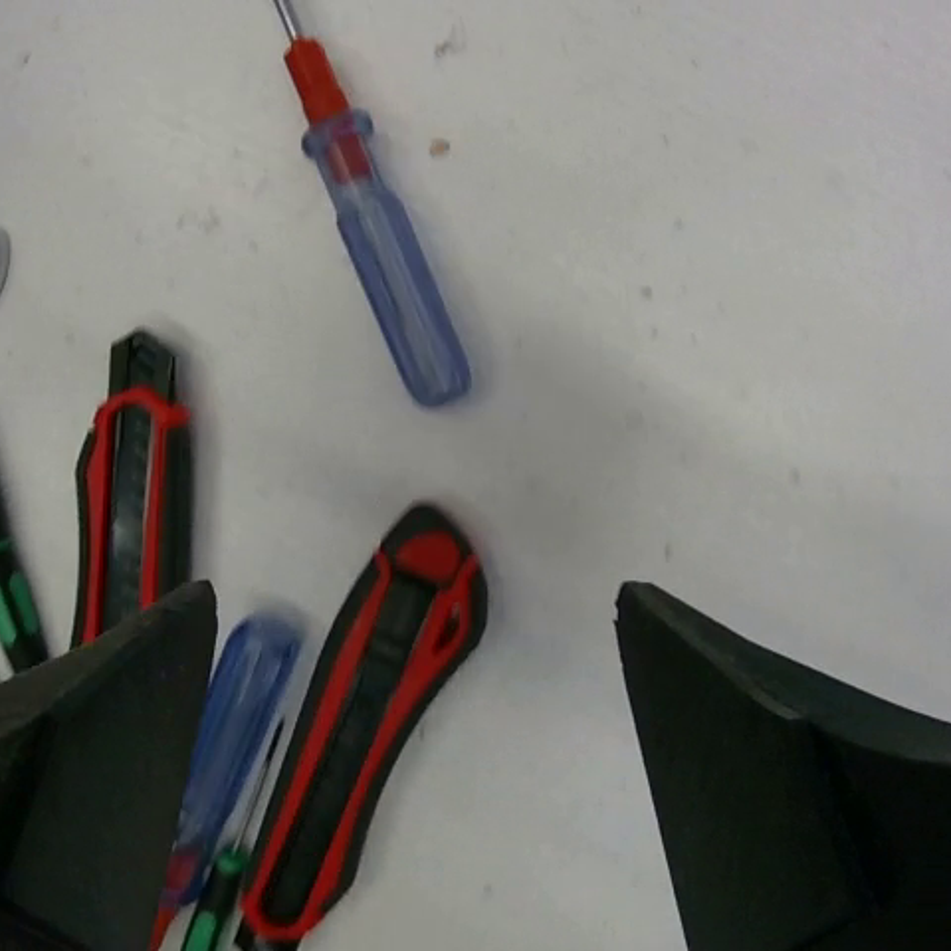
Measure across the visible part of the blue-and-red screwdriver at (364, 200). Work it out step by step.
Real size ≈ 1.7 cm
Edge pixels: (335, 213), (392, 190)
Size in the image = √((392 - 335)² + (213 - 190)²) = 61 px
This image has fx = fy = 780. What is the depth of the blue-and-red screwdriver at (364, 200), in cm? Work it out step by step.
Distance = focal length × real size / size in the image = 780 × 1.7 / 61 = 21.7 cm
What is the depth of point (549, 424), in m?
0.23
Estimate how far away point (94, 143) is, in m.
0.23
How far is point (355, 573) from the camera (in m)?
0.24
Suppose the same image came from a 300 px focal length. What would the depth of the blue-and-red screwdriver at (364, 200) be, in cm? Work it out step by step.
Distance = focal length × real size / size in the image = 300 × 1.7 / 61 = 8.4 cm
